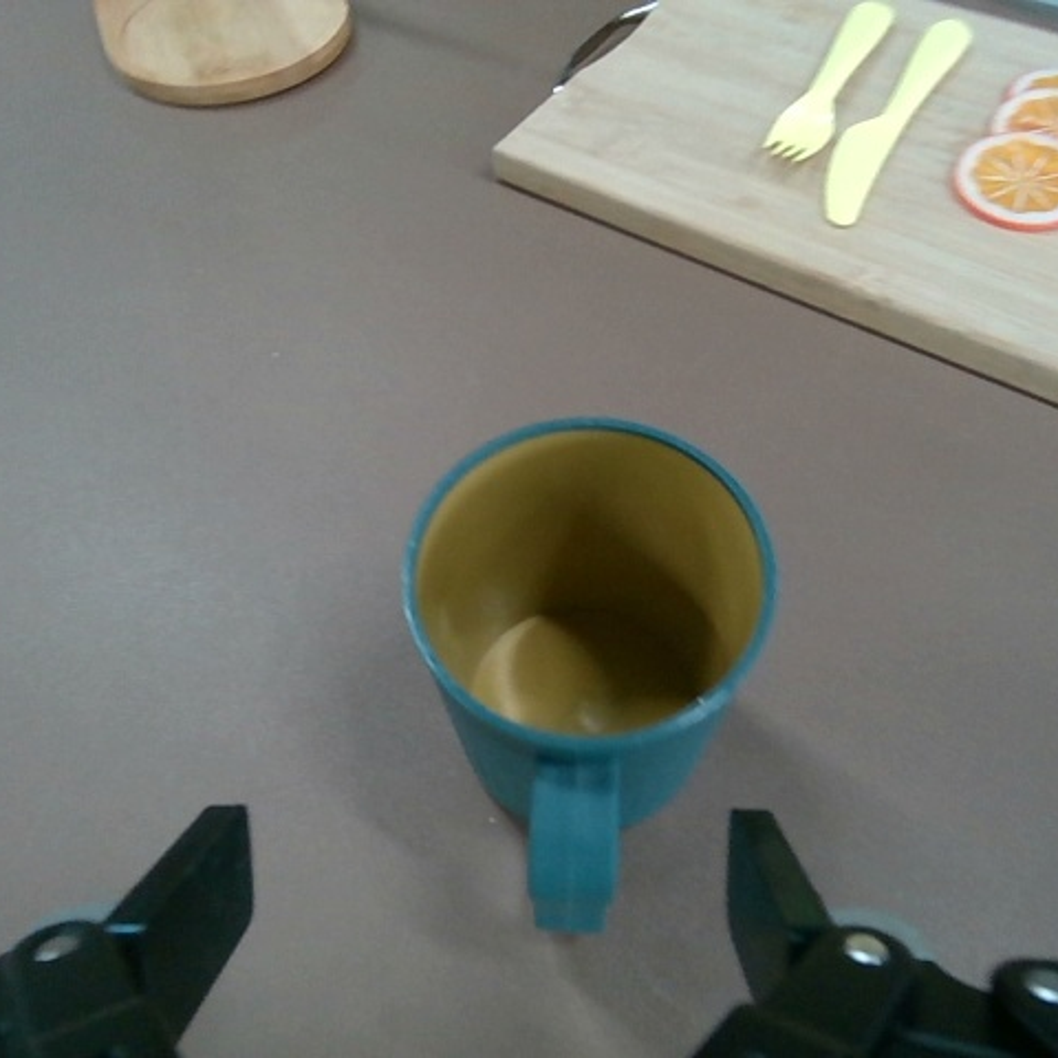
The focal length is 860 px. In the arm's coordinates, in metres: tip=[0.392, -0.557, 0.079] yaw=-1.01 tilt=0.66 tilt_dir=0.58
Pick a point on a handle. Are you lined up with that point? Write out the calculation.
Handle: pixel (571, 880)
Where the gripper would land if lowered vertically: (513, 930)
Offset right in the picture ~ 0.017 m
Offset up in the picture ~ -0.001 m
Picture right, in the arm's axes = (cos(yaw), sin(yaw)) = (cos(-1.01), sin(-1.01)) = (0.532, -0.847)
Picture up, in the arm's axes = (-sin(yaw), cos(yaw)) = (0.847, 0.532)
Move = offset right * picture right + offset up * picture up = 0.017 * (0.532, -0.847) + (-0.001) * (0.847, 0.532) = (0.008, -0.015) m
Target = tip + move = (0.392, -0.557) + (0.008, -0.015) = (0.400, -0.572) m
Length of the move = sqrt(0.008**2 + (-0.015)**2) = 0.017 m
Lined up (within 0.02 m)? 0.017 < 0.02, so yes
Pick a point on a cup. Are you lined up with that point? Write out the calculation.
Cup: pixel (591, 563)
Where the gripper would land if lowered vertically: (513, 930)
Offset right in the picture ~ 0.025 m
Offset up in the picture ~ 0.099 m
Picture right, in the arm's axes = (cos(yaw), sin(yaw)) = (cos(-1.01), sin(-1.01)) = (0.532, -0.847)
Picture up, in the arm's axes = (-sin(yaw), cos(yaw)) = (0.847, 0.532)
Move = offset right * picture right + offset up * picture up = 0.025 * (0.532, -0.847) + 0.099 * (0.847, 0.532) = (0.097, 0.031) m
Target = tip + move = (0.392, -0.557) + (0.097, 0.031) = (0.489, -0.526) m
Length of the move = sqrt(0.097**2 + 0.031**2) = 0.102 m
Lined up (within 0.02 m)? 0.102 >= 0.02, so no
